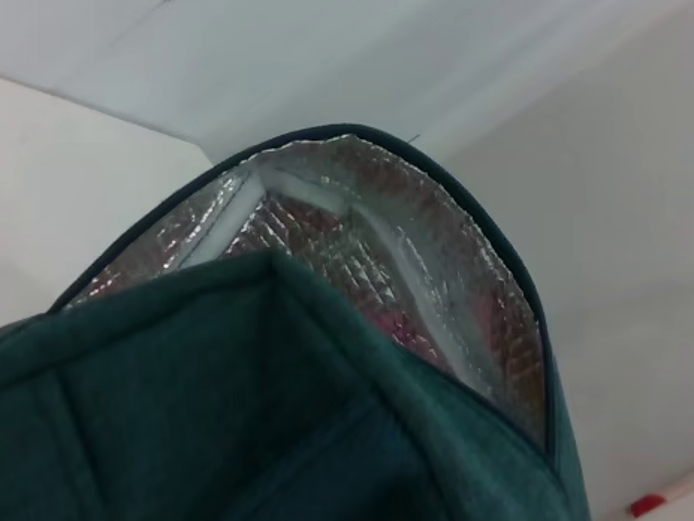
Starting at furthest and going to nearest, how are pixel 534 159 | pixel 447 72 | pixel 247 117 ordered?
pixel 534 159
pixel 447 72
pixel 247 117

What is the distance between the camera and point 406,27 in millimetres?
834

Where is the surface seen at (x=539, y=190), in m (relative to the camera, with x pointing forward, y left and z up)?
(1.430, -0.295, 0.108)

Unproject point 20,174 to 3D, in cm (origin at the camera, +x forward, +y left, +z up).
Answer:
(50.2, 18.3, 4.8)

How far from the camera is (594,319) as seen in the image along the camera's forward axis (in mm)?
1463

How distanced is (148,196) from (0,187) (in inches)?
7.37

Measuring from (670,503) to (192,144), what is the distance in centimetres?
116.0

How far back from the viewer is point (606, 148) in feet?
4.621

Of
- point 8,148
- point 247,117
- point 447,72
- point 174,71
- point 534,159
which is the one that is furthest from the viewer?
point 534,159

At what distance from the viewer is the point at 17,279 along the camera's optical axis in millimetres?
441

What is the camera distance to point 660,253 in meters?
1.430

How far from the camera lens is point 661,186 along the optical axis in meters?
1.409

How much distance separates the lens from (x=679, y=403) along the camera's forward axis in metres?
1.494

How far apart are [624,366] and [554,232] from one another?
0.243 m

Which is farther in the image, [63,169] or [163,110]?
[163,110]

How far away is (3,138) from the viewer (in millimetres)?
507

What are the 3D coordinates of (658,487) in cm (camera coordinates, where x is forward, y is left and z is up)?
(158.6, -51.9, -37.9)

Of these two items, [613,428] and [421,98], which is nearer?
[421,98]

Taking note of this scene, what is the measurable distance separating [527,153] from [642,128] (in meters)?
0.168

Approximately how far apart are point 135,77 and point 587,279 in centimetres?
97.7

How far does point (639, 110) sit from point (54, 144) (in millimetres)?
1047

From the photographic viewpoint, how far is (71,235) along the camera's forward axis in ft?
1.693
